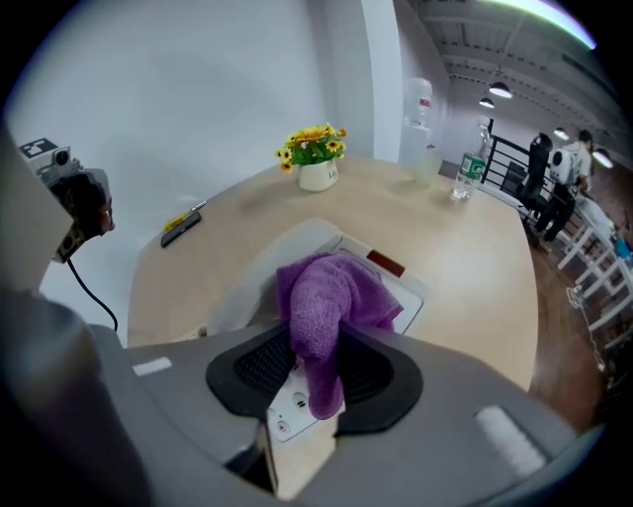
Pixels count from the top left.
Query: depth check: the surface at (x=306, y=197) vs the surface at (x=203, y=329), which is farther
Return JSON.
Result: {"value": "surface at (x=306, y=197)"}
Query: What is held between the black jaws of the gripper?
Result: A purple cloth
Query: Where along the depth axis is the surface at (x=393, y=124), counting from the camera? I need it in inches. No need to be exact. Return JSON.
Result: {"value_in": 34}
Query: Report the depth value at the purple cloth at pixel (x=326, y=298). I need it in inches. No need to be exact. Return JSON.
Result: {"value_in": 4}
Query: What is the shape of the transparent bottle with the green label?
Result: The bottle is roughly cylindrical and narrows towards the top.
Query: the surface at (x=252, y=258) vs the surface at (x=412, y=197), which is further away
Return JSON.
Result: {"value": "surface at (x=412, y=197)"}
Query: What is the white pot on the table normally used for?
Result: Holding flowers or plants
